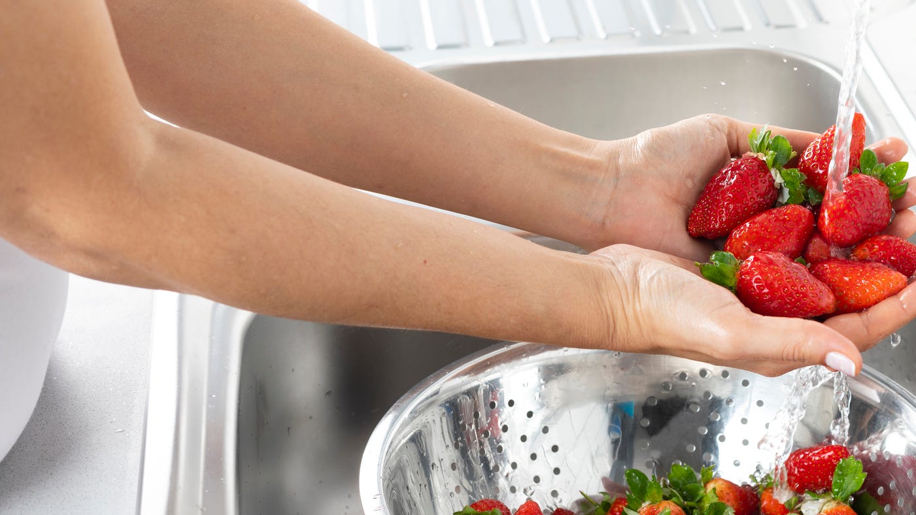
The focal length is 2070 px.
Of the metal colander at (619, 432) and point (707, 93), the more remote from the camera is point (707, 93).
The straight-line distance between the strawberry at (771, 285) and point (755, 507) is 11.0 cm.
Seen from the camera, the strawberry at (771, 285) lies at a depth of 87.0 cm.
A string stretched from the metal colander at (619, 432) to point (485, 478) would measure 6.9 cm.
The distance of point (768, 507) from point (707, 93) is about 32.1 cm.
